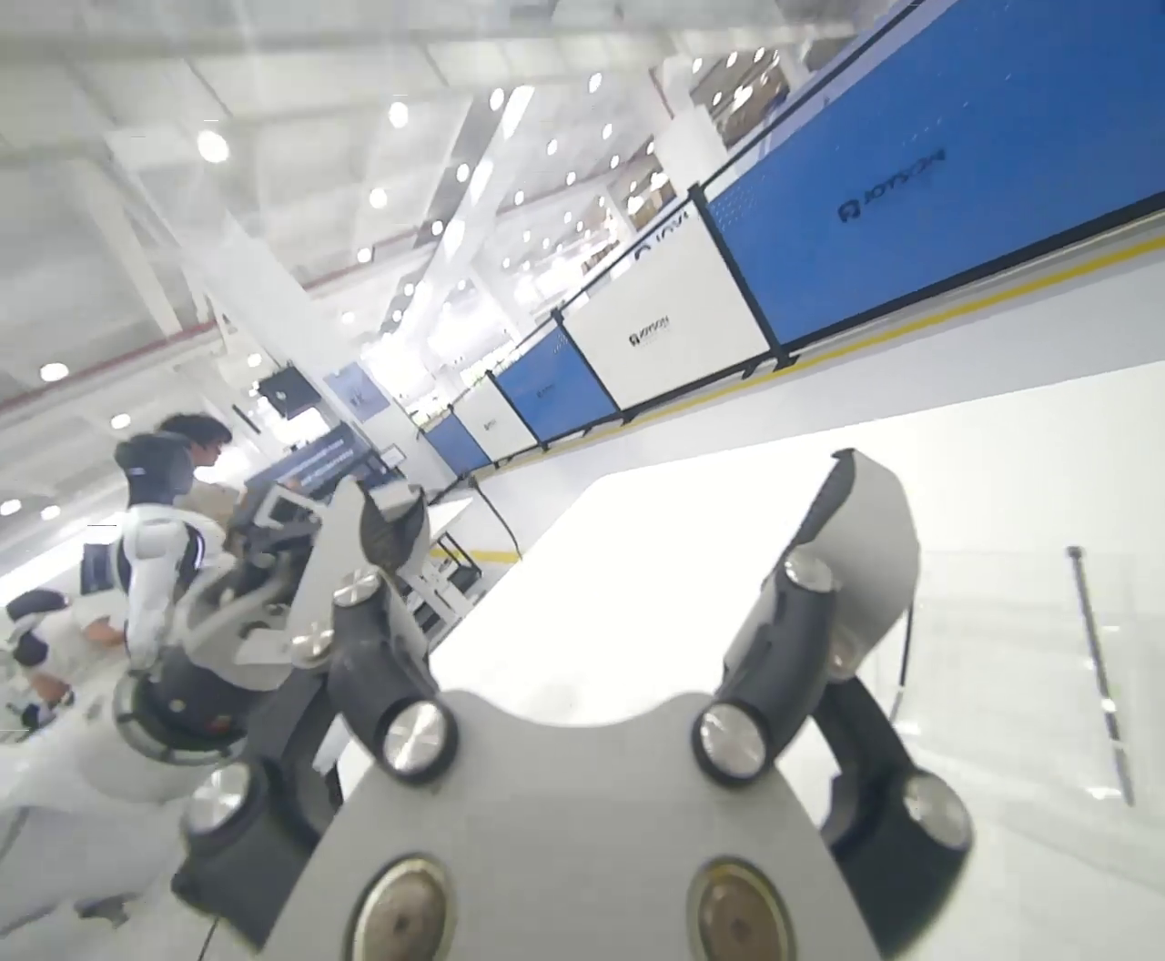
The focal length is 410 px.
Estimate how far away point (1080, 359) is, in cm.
117.3
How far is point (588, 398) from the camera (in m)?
3.37
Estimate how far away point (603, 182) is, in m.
5.29
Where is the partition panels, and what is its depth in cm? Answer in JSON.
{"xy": [911, 184], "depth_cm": 157.4}
